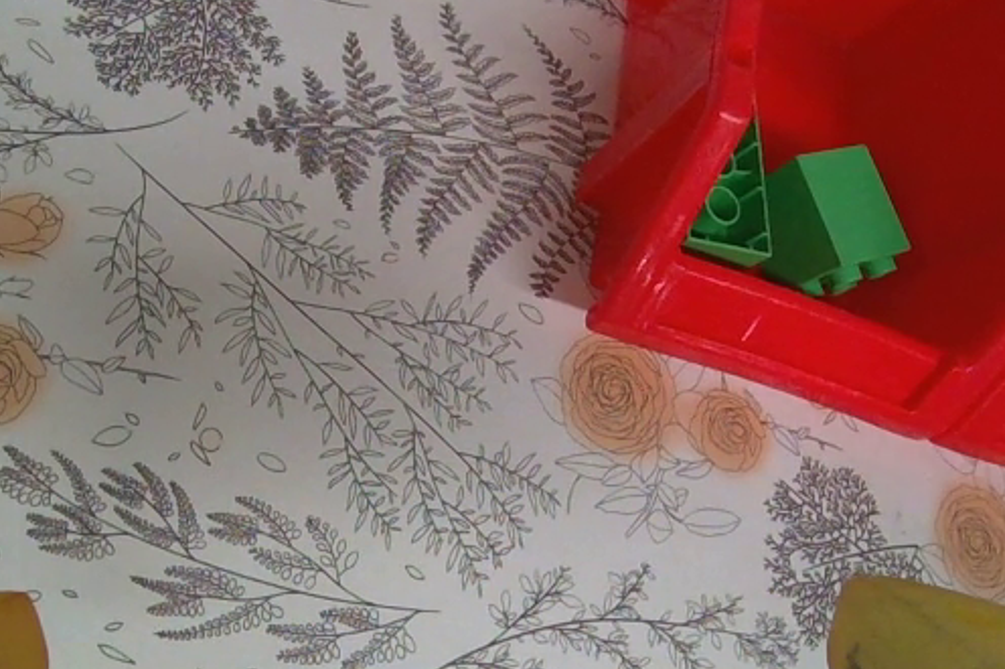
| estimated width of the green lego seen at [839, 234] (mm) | 39 |
